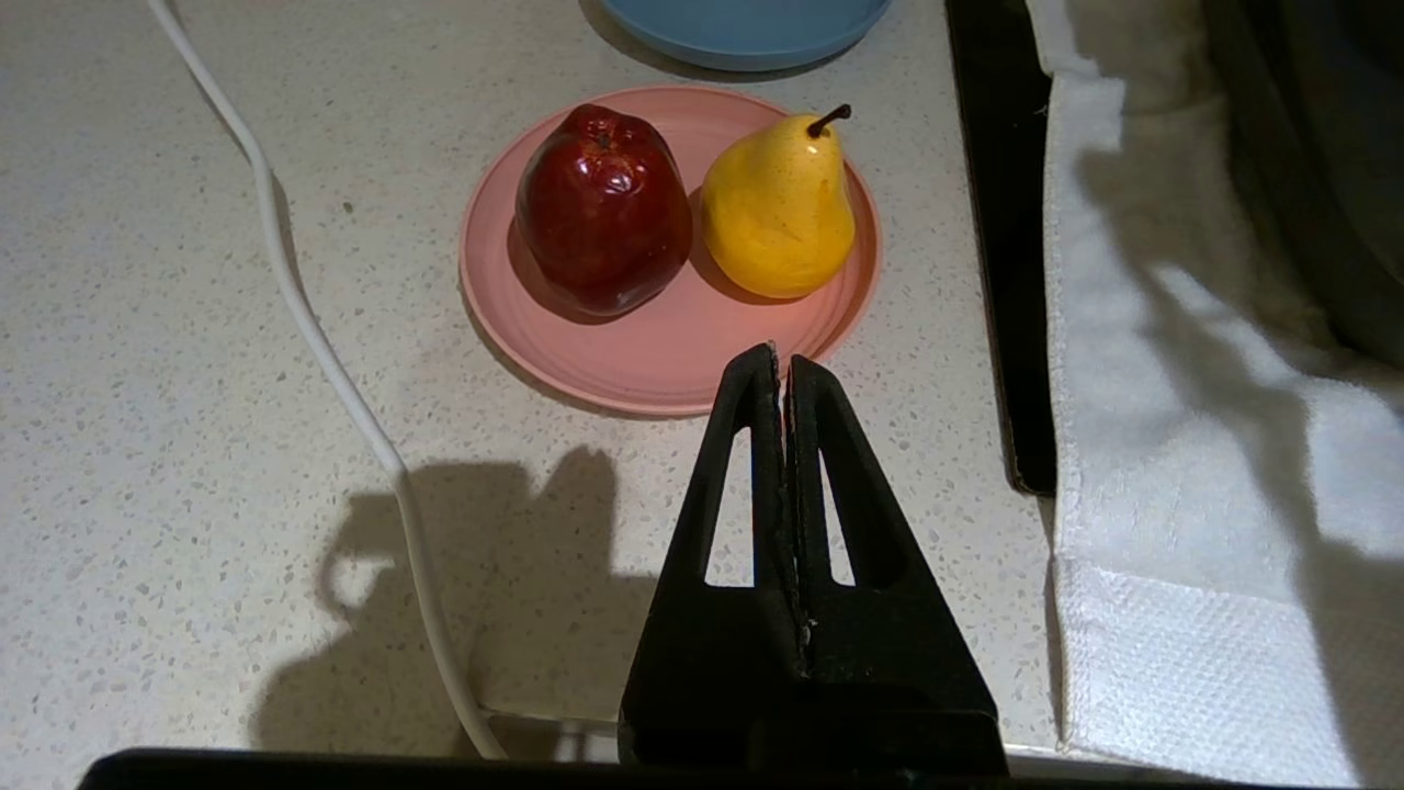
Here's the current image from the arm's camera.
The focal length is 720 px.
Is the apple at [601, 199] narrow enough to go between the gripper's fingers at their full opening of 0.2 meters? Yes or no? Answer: Yes.
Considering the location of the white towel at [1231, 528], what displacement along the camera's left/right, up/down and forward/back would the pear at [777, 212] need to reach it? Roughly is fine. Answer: Right: 0.19 meters; down: 0.13 meters; forward: 0.00 meters.
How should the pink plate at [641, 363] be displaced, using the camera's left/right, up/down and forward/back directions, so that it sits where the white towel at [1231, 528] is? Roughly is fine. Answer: Right: 0.25 meters; down: 0.07 meters; back: 0.03 meters.
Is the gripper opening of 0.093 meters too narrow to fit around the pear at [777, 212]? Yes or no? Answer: No.
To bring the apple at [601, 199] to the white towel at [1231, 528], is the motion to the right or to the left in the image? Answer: Right.
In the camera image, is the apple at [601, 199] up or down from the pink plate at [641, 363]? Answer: Up.
